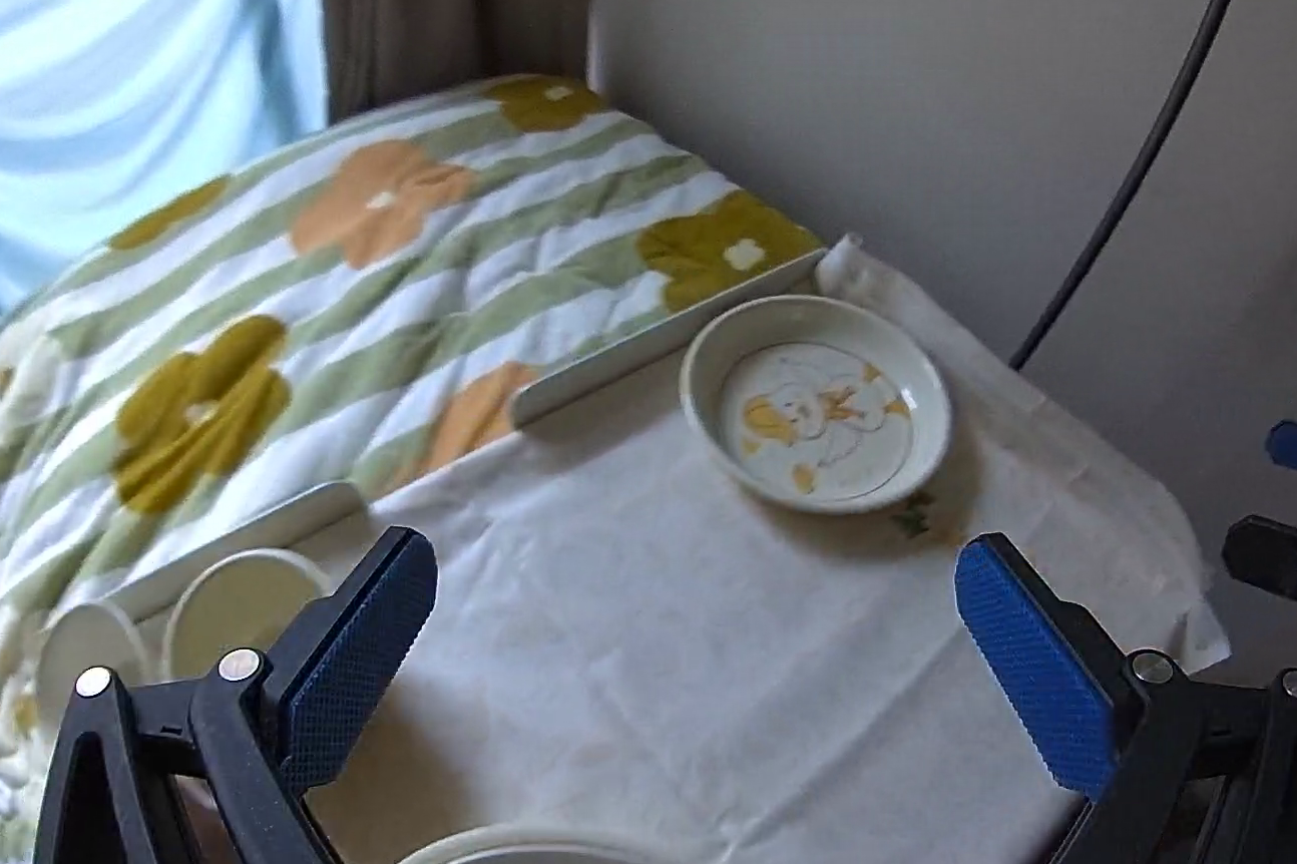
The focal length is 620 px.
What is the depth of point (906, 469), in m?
0.369
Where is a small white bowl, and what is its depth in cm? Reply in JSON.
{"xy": [812, 399], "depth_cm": 40.9}
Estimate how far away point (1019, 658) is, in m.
0.078
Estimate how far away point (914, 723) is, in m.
0.264
